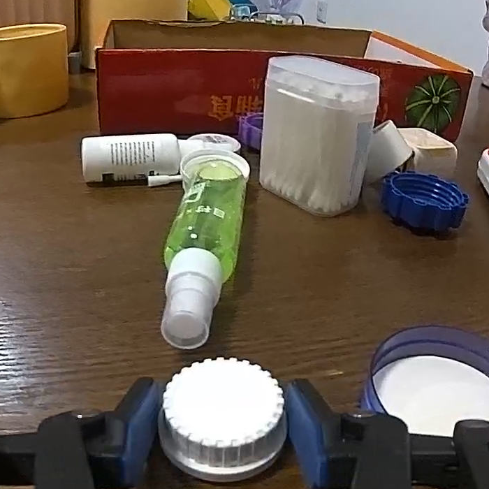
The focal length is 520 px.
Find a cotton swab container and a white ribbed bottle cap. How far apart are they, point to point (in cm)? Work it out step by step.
Cotton swab container: pixel (318, 117), depth ≈ 27.1 cm
White ribbed bottle cap: pixel (221, 422), depth ≈ 13.9 cm
Difference in the image plane ≈ 13.3 cm
Depth difference = 27.1 - 13.9 = 13.2 cm
Distance = sqrt(difference in the image plane^2 + depth difference^2) = sqrt(13.3^2 + 13.2^2) = 18.7 cm
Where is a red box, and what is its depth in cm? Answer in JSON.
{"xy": [174, 78], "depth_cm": 37.4}
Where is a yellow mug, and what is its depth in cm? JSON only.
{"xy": [15, 69], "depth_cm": 41.0}
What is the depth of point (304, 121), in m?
0.28
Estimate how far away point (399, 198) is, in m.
0.28
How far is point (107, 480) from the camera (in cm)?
10.1
